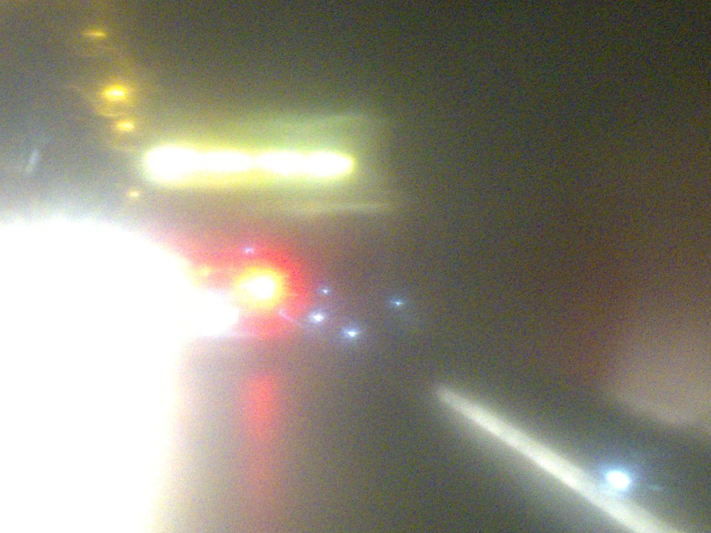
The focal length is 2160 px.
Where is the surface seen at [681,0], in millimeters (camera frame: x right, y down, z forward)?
(2640, -2139, 17584)

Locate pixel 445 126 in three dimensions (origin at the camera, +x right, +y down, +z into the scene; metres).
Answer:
(3.20, -4.96, 77.11)

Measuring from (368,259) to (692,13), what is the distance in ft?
198

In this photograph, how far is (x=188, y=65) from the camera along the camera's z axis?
7651 cm

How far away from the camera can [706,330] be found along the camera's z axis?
1709 centimetres

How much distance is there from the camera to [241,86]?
7671 centimetres

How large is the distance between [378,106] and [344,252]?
529 cm

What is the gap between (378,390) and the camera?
77.0 m

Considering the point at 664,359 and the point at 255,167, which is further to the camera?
the point at 255,167

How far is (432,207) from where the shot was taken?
7717 cm

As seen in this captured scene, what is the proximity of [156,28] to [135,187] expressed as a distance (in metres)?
5.63

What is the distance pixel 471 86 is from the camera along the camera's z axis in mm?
77000

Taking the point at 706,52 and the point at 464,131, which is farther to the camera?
the point at 464,131

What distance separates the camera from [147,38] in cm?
7634

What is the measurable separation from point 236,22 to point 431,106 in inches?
298

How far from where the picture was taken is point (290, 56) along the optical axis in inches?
3021

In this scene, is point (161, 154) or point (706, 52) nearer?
point (706, 52)

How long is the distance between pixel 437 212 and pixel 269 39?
854cm

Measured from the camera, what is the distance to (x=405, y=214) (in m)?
77.2

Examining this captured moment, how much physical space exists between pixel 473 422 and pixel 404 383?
58.3m

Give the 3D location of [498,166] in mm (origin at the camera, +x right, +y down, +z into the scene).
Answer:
(5089, -3527, 77032)
